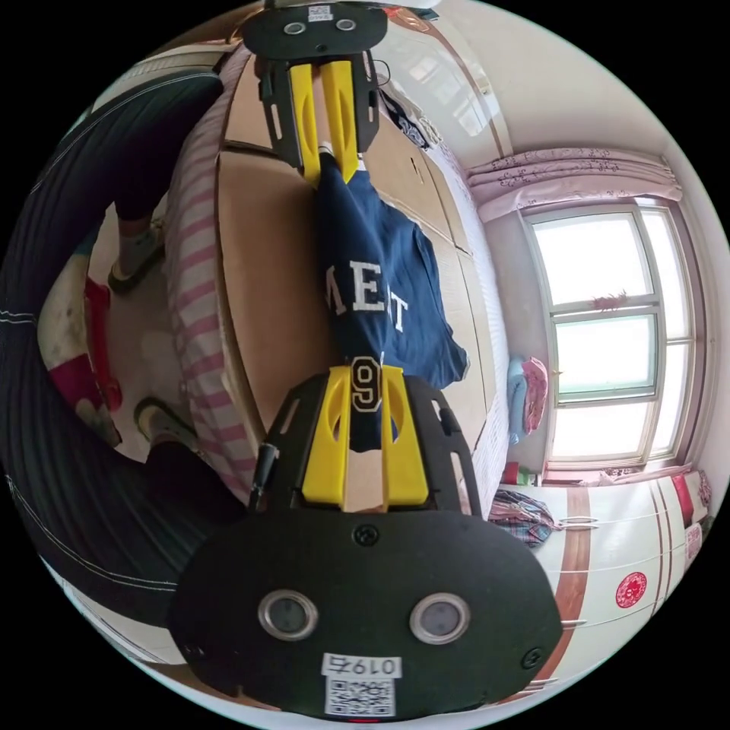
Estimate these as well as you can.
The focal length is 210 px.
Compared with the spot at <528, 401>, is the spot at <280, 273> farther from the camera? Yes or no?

No.

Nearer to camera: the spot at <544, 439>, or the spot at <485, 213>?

spot at <485, 213>

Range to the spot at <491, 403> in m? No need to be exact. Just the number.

1.1

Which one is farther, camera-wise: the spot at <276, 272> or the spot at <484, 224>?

spot at <484, 224>

